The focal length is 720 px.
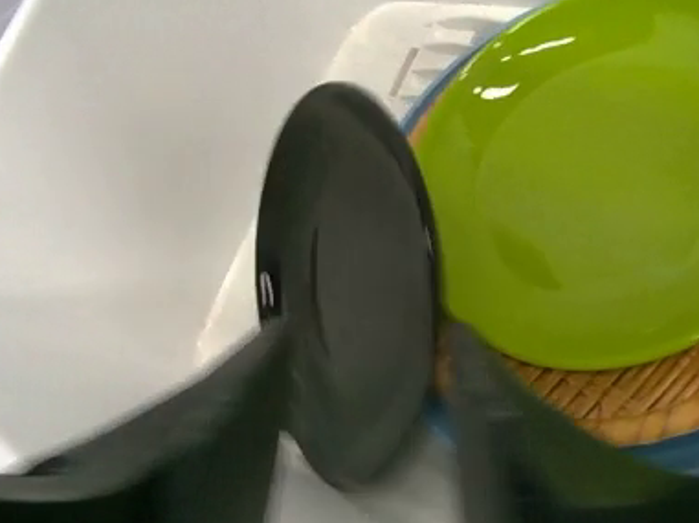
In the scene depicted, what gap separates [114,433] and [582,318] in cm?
17.9

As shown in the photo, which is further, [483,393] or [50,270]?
[50,270]

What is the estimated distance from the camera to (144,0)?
316 mm

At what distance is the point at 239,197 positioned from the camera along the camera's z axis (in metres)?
0.377

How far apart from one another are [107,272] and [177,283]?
0.037 m

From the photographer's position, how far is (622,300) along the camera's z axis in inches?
9.04

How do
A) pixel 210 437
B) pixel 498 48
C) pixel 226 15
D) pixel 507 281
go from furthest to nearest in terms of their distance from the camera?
1. pixel 226 15
2. pixel 498 48
3. pixel 507 281
4. pixel 210 437

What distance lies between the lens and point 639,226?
0.787 ft

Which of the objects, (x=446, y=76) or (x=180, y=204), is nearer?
(x=446, y=76)

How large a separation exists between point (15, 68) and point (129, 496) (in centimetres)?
27.2

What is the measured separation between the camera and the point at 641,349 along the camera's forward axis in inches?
8.36

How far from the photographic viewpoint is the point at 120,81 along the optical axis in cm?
32.2

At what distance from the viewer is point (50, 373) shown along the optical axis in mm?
316

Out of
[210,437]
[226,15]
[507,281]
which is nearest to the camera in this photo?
[210,437]

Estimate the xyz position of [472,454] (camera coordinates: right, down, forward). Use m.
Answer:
(0.018, 0.028, 0.102)

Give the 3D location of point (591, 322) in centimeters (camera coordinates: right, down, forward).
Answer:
(8.0, 2.0, 23.1)

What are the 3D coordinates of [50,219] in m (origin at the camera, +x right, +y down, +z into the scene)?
(-0.128, -0.018, 0.317)

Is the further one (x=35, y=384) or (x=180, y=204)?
(x=180, y=204)

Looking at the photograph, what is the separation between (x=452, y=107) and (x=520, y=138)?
0.103 ft

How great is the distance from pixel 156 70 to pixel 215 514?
28.0 cm

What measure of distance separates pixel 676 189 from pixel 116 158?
236 mm

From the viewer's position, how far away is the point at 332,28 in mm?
376

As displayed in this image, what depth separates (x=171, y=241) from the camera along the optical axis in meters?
0.360
